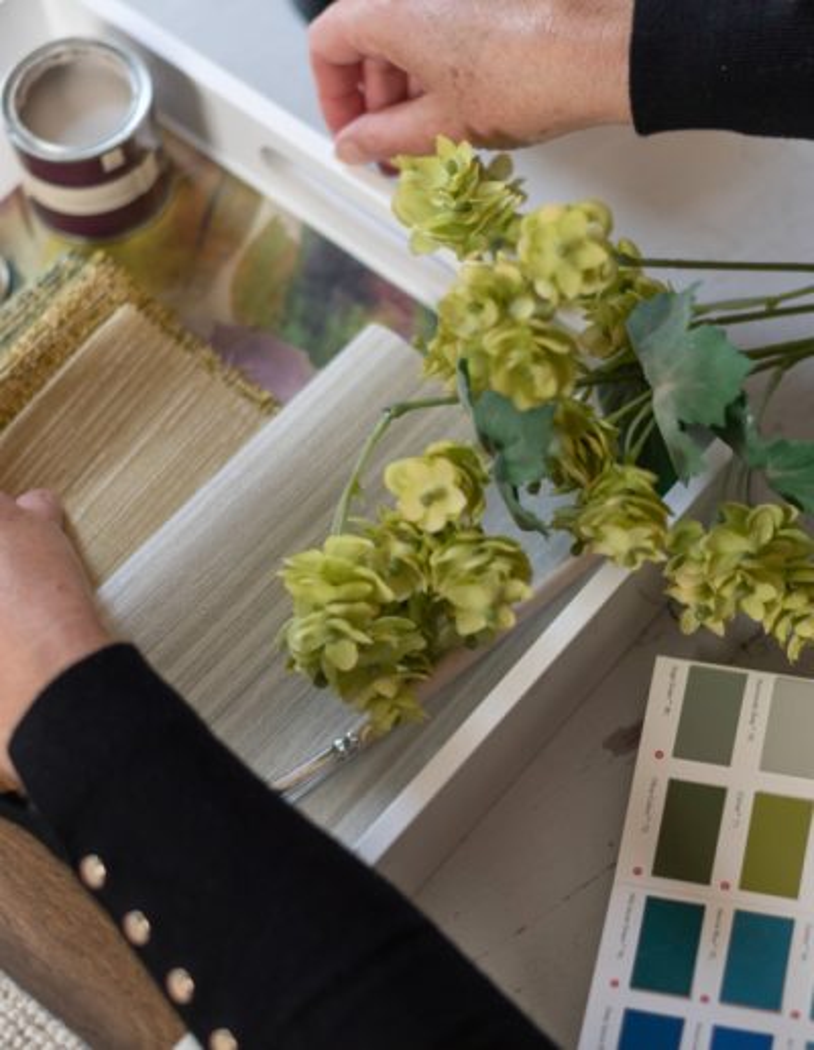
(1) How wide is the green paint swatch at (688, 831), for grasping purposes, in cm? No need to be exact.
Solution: 3 cm.
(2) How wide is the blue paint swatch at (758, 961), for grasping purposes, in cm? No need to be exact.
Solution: 3 cm.
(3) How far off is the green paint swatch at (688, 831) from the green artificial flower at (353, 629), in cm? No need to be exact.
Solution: 23 cm.
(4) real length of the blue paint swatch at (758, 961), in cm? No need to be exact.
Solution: 4 cm.
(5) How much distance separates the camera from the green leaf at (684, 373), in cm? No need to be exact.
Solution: 113 cm.
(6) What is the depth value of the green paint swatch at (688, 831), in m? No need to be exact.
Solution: 1.24 m.
